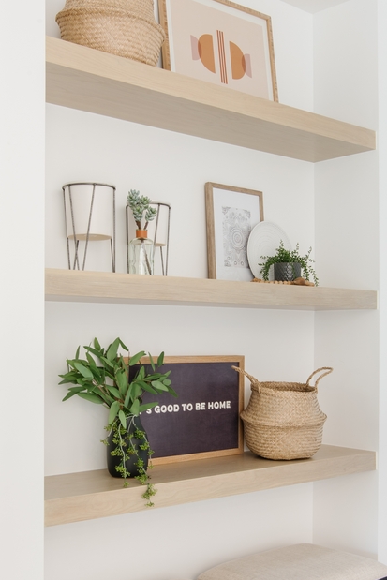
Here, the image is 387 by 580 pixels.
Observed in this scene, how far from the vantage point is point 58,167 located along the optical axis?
2.42 m

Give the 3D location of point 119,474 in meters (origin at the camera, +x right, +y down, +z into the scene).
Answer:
(-0.23, 0.56, 2.25)

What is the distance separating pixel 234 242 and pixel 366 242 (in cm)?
55

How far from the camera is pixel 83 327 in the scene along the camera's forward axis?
7.97ft

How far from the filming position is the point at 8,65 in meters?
1.93

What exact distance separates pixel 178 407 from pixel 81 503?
66cm

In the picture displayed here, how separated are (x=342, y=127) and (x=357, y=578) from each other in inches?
63.5

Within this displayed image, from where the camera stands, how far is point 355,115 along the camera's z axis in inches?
120

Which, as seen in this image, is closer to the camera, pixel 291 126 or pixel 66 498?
pixel 66 498

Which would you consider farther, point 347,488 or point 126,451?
point 347,488

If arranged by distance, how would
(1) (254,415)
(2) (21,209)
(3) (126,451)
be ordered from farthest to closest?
(1) (254,415) → (3) (126,451) → (2) (21,209)

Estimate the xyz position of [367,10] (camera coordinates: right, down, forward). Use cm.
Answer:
(68, -108, 302)

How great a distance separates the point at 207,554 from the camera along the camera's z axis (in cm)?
269

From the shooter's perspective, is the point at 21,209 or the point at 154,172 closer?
the point at 21,209

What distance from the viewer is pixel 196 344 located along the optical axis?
8.92 feet

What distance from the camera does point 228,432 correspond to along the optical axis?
109 inches

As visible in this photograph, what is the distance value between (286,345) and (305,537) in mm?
810

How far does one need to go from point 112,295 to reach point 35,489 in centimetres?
57

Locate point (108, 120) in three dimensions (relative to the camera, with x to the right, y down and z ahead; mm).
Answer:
(-279, -553, 2539)

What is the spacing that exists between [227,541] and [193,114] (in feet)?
5.04

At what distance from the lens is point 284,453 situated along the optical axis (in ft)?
8.60

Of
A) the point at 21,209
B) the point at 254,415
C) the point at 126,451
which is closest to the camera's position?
the point at 21,209

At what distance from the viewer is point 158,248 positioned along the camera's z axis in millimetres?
2570
